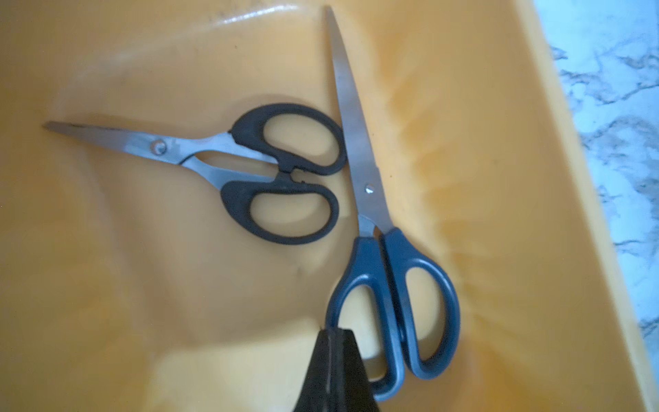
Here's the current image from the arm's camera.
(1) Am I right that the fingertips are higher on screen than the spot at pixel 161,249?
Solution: no
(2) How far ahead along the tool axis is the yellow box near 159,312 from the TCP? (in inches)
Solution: 0.3 inches
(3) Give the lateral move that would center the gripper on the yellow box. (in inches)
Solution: 2.9 inches to the left
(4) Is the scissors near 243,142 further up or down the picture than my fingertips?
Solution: up
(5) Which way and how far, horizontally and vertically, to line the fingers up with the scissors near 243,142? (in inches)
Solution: 1.6 inches to the left, then 2.6 inches up
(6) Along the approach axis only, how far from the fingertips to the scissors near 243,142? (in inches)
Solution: 1.7 inches
